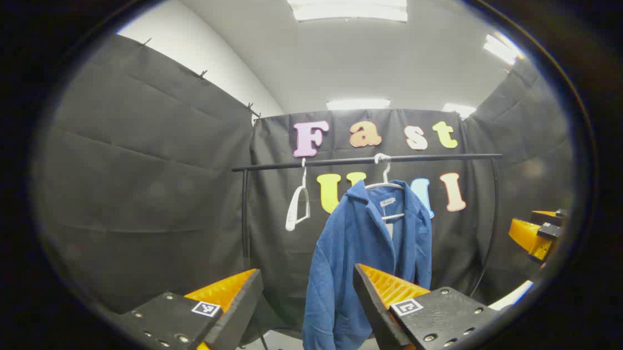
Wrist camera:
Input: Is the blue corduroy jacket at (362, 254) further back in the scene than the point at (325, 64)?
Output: No.
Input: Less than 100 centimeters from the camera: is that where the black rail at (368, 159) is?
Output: Yes.
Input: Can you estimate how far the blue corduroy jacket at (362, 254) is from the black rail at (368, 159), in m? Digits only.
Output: 0.304
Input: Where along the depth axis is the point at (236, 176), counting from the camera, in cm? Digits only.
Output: 124.7
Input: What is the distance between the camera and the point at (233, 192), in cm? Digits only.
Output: 118.0
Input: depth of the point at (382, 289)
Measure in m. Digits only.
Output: 0.092
